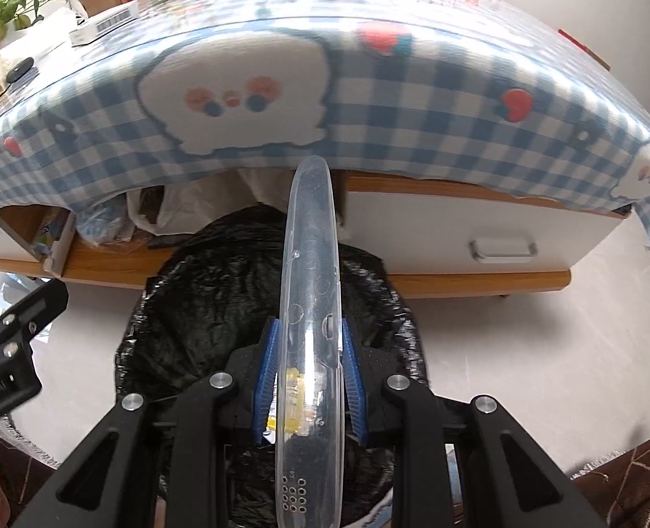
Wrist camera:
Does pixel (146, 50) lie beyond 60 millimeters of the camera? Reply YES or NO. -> YES.
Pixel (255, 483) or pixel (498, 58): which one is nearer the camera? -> Pixel (498, 58).
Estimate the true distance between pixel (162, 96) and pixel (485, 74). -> About 163 millimeters.
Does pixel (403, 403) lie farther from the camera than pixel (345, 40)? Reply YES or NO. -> NO.
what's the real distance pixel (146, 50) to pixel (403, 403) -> About 183 millimeters.
